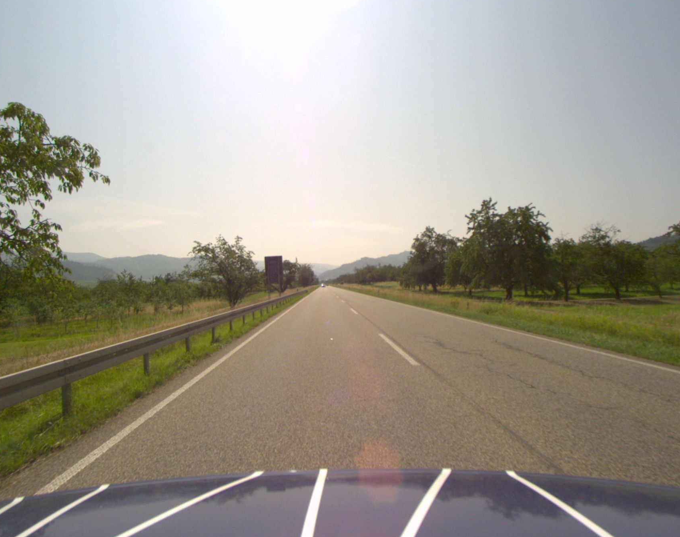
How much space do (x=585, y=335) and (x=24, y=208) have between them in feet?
49.1

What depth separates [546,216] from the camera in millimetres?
42130

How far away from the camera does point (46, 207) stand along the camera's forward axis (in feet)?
25.4

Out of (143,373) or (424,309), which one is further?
(424,309)

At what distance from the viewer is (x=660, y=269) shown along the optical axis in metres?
49.8

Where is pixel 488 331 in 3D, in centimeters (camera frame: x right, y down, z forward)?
(474, 203, 1176)

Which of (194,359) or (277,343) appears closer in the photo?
(194,359)

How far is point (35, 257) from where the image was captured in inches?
279

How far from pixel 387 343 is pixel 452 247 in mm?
57272

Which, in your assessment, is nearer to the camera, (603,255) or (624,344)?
(624,344)

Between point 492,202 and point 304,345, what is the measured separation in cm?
3733

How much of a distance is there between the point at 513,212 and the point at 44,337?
46235mm

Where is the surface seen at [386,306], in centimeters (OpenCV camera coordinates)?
(308, 261, 2466)

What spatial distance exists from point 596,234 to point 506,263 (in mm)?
18003

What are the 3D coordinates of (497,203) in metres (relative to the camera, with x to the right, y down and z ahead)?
(16.98, -6.98, 40.63)

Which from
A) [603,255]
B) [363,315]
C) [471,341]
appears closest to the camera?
[471,341]

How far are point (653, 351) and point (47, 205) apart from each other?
1444 cm

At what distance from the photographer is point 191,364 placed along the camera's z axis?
7.54 m

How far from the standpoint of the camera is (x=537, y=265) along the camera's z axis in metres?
38.3

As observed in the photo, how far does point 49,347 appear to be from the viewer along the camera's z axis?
77.3 feet

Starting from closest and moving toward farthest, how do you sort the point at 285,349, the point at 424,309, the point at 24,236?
the point at 24,236 → the point at 285,349 → the point at 424,309

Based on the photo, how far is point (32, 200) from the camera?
7664 millimetres

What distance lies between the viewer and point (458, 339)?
1031 cm
